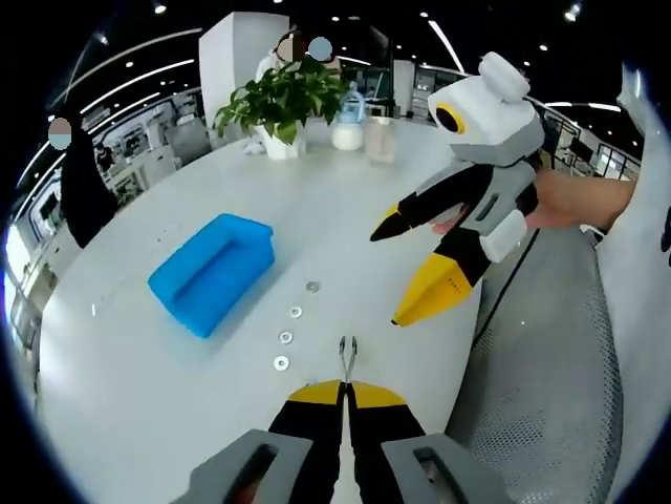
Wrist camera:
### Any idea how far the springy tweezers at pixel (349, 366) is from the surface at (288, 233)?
~238 millimeters.

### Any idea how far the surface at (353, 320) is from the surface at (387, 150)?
~482 millimeters.

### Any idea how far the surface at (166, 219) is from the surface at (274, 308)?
~445 millimeters.

